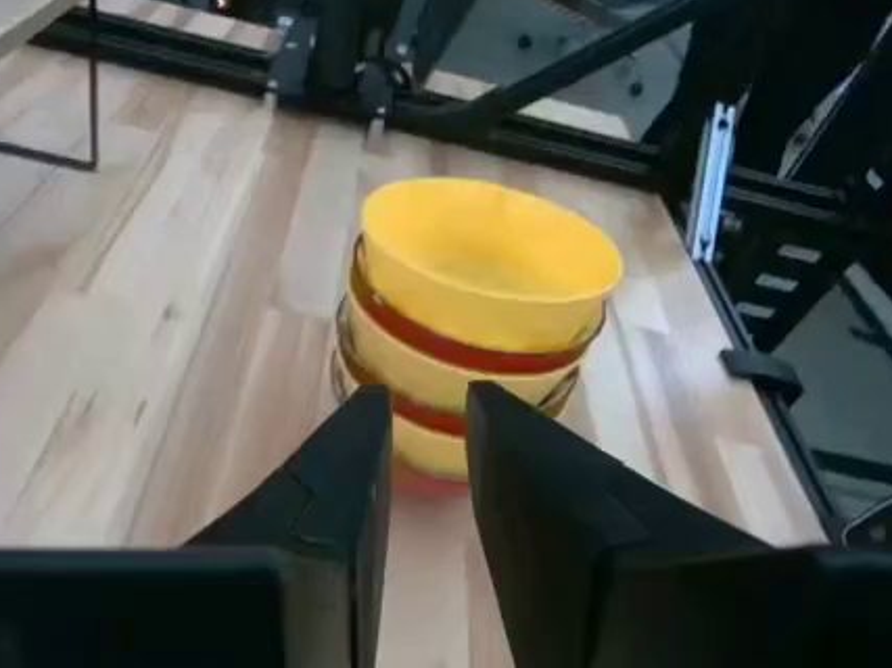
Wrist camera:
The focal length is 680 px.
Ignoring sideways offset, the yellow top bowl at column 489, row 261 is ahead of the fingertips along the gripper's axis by 22.3 cm.
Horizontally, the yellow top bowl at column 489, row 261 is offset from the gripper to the right.
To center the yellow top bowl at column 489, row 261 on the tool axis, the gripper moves 4.7 cm to the right and 4.1 cm down.
